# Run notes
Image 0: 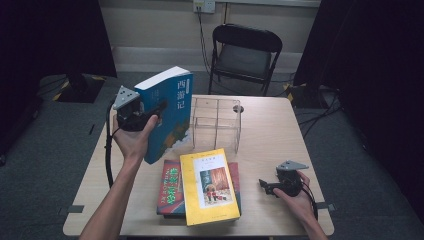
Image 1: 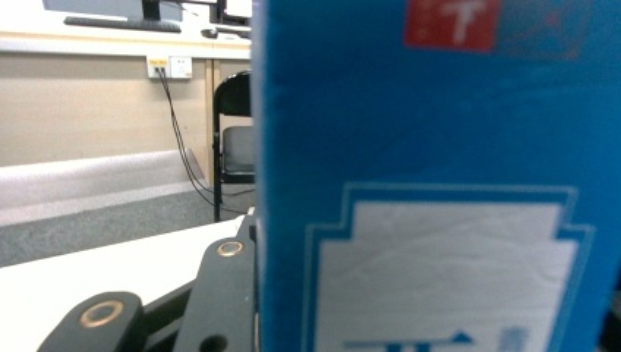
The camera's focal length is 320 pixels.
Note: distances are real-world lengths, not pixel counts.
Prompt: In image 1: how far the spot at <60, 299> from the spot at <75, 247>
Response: approximately 1.07 m

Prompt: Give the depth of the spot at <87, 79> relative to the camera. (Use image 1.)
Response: approximately 1.15 m

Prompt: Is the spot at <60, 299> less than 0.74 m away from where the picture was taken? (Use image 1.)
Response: yes

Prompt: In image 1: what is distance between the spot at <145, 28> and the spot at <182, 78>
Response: approximately 0.25 m

